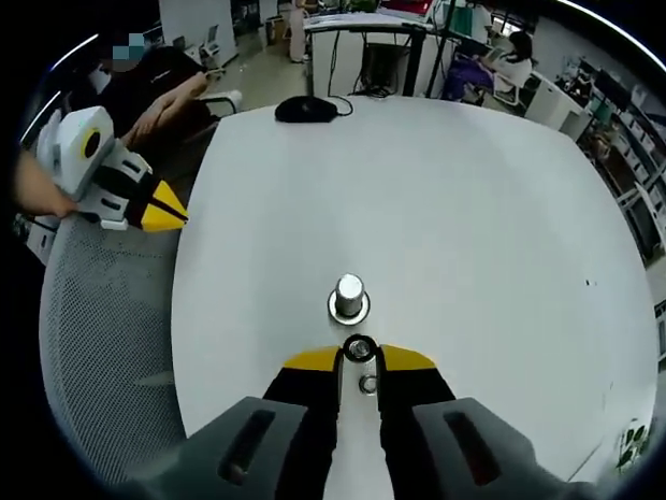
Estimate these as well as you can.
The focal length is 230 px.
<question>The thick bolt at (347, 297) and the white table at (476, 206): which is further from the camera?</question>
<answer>the white table</answer>
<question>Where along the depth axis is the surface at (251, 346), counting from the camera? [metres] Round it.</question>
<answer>~0.19 metres</answer>
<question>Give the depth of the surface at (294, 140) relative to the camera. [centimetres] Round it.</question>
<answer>~33 centimetres</answer>
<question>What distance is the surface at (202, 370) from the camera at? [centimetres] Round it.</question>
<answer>~18 centimetres</answer>
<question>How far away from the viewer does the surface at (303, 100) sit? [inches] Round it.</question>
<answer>~13 inches</answer>
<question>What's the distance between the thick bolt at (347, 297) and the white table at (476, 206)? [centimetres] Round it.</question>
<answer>~23 centimetres</answer>
